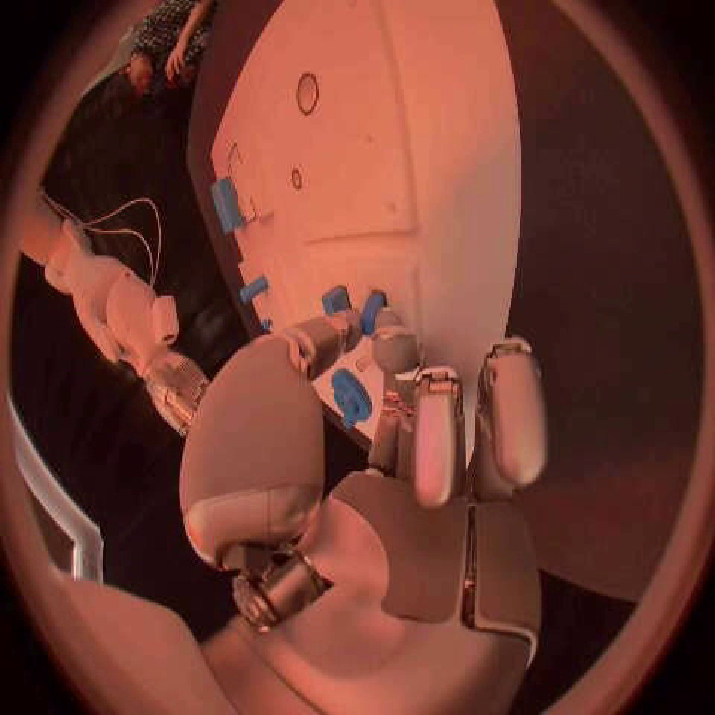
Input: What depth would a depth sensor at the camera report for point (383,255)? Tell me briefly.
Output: Looks like 12.1 centimetres.
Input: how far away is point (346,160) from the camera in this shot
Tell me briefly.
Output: Looks like 9.8 centimetres.
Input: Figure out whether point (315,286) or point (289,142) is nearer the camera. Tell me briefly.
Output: Going with point (289,142).
